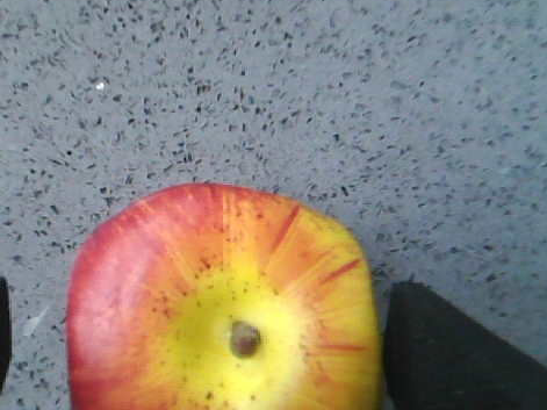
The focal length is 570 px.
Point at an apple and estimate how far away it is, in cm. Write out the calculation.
Position in the image: (223, 332)
Endpoints: (67, 329), (378, 329)
Size in the image = 378 − 67 = 311 px
Real size ≈ 5.9 cm
Depth = focal length × real size ÷ size in the image = 570 × 5.9 ÷ 311 = 10.8 cm
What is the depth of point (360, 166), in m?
0.179
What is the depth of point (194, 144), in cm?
17.6
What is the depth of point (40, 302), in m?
0.163
